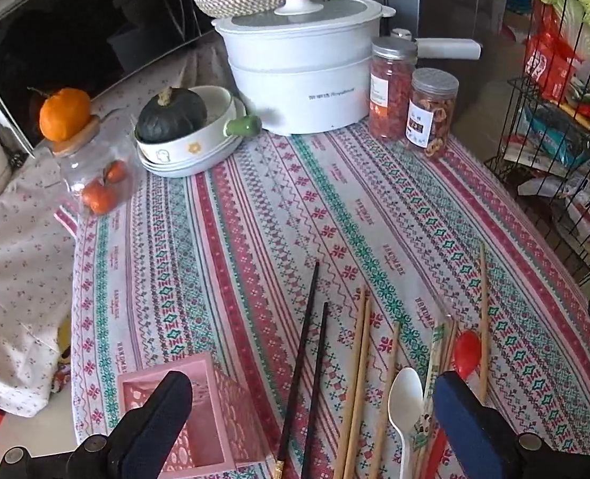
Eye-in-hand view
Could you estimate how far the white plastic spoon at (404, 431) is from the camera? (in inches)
Maybe 8.8 inches.

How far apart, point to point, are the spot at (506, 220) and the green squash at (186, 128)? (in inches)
About 16.8 inches.

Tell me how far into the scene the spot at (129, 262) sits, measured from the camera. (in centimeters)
Looks like 38.0 centimeters.

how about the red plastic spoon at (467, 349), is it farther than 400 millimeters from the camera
no

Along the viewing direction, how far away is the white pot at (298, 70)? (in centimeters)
Approximately 37.7 centimeters.

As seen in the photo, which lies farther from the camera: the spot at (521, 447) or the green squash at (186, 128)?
The green squash at (186, 128) is the farther one.

